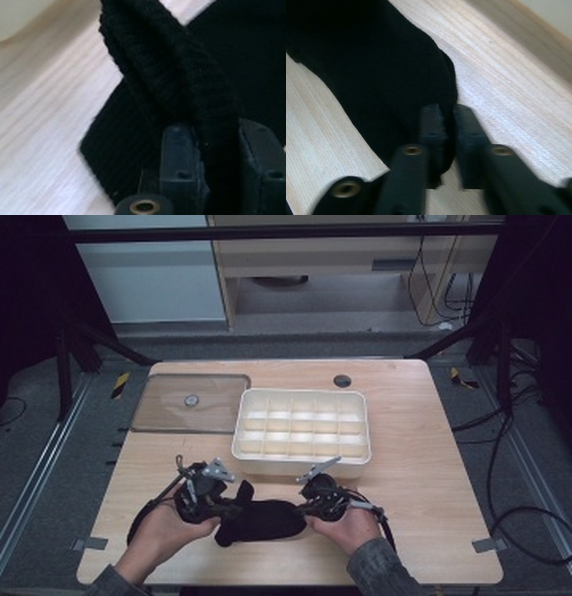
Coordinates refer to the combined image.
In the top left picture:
If I'm looking through this camera, how far away is the sock near (275, 47)? 20.3 cm
Estimate the distance between the camera and pixel (263, 40). 20.3 cm
camera distance: pixel (57, 189) less than pixel (228, 179)? no
